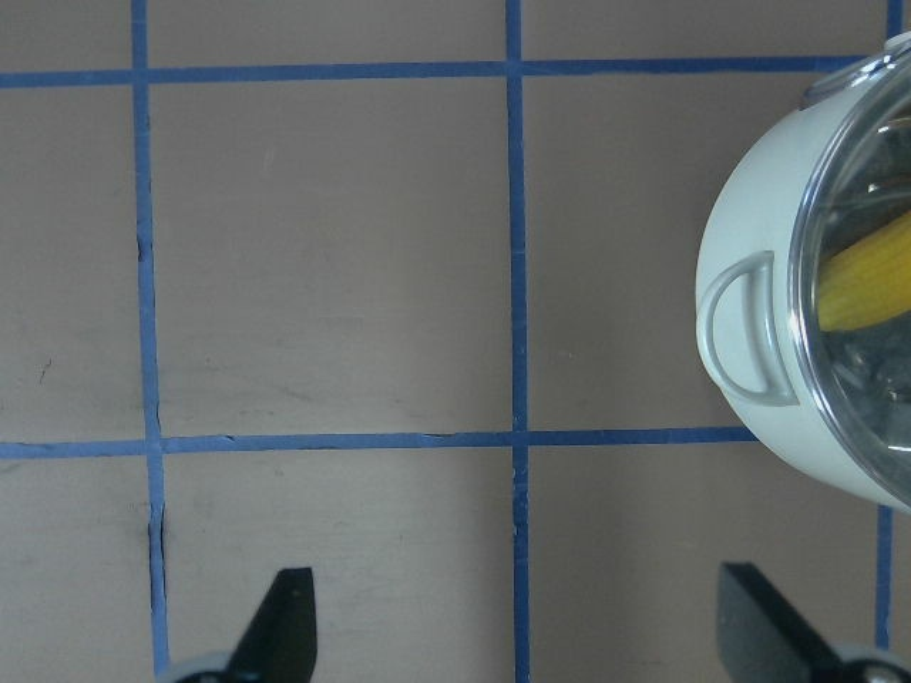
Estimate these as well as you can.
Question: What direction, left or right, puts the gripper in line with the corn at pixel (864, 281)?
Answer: That's right.

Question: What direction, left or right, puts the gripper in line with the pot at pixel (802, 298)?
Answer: That's right.

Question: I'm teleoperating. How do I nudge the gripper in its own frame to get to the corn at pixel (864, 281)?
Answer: Shift 19.8 cm to the right, 7.1 cm up and 18.9 cm forward.

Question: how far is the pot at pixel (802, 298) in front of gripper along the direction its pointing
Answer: Approx. 13.6 cm.

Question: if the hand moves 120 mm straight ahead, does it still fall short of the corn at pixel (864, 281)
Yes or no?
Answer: Yes.

